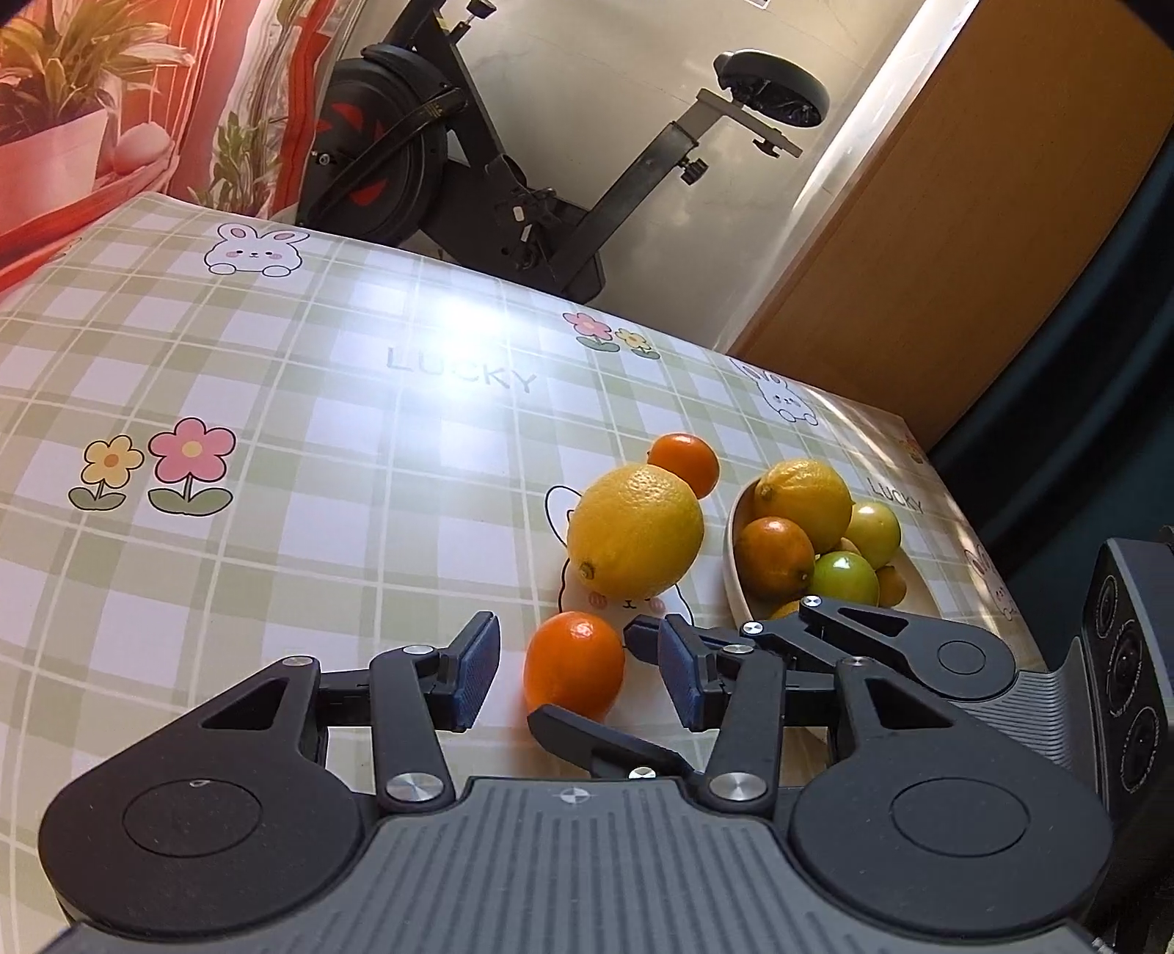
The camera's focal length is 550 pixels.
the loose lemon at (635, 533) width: 6 cm.
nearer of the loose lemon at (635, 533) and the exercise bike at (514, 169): The loose lemon.
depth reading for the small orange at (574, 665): 17 cm.
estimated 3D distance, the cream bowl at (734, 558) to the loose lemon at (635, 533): 8 cm.
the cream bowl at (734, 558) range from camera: 26 cm.
